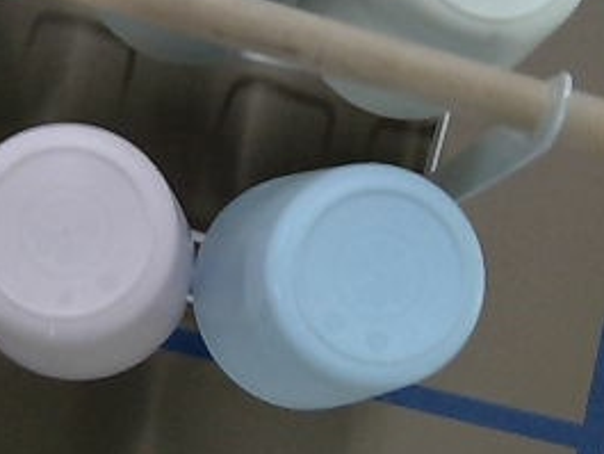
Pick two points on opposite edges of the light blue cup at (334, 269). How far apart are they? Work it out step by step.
Physical size ≈ 5.9 cm
Opposite edges: (311, 175), (366, 398)
Size in the image = √((366 − 311)² + (398 − 175)²) = 230 px
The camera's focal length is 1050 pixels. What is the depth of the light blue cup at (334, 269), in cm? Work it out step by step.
Depth = focal length × physical size / size in the image = 1050 × 5.9 / 230 = 26.9 cm
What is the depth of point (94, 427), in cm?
41.4
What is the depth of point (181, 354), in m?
0.417
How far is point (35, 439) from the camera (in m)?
0.414
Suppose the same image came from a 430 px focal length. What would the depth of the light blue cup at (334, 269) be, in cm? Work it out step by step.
Depth = focal length × physical size / size in the image = 430 × 5.9 / 230 = 11.0 cm
